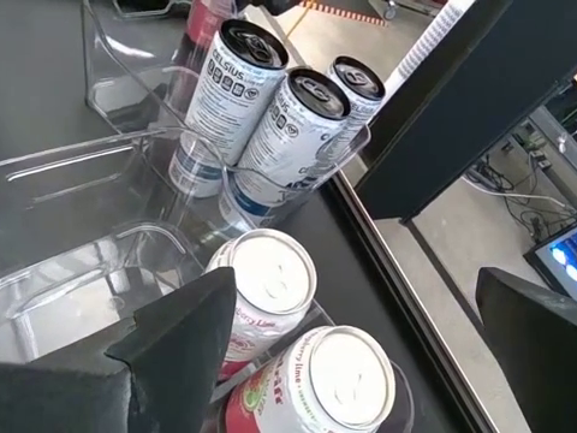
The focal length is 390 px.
point (428, 316) range from camera - 41.3 centimetres
point (171, 123) range from camera - 43.2 centimetres
point (427, 237) range from camera - 193.1 centimetres
